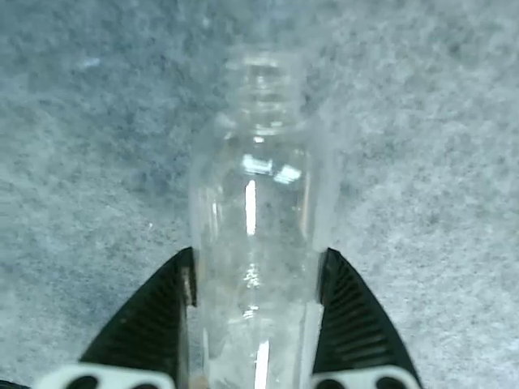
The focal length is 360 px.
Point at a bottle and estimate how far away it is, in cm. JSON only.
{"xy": [255, 182], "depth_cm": 11.4}
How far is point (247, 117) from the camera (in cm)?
10.7
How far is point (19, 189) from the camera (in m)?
0.134
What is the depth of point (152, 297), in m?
0.095
